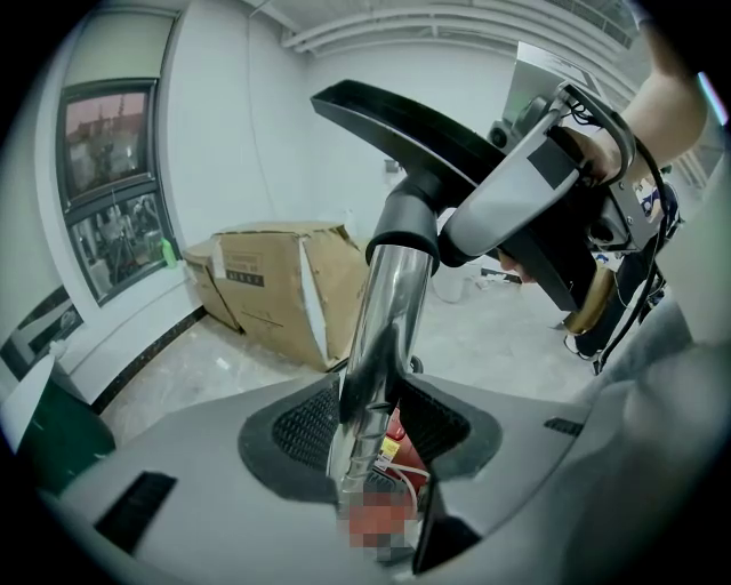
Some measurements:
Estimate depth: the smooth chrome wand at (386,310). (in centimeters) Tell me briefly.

Looks like 9 cm.

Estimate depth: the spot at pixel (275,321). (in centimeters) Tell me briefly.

Looks like 65 cm.

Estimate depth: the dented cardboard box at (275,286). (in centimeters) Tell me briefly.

Looks like 54 cm.

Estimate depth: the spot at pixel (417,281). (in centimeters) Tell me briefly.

Looks like 9 cm.

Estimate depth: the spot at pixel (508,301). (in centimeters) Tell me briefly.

Looks like 140 cm.

